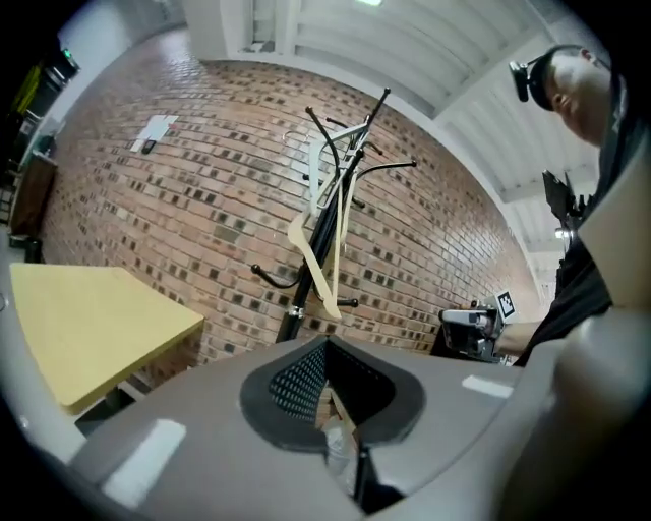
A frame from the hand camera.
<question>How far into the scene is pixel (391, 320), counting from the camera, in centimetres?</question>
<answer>Approximately 76 cm.</answer>
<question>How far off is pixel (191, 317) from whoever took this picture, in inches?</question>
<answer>It's about 19 in away.</answer>
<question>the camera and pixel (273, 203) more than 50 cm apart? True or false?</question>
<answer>true</answer>
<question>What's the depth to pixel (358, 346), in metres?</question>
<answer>0.09 m from the camera.</answer>
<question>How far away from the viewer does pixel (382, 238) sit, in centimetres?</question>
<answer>The camera is 77 cm from pixel (382, 238).</answer>
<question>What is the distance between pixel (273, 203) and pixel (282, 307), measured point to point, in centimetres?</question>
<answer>Approximately 47 cm.</answer>
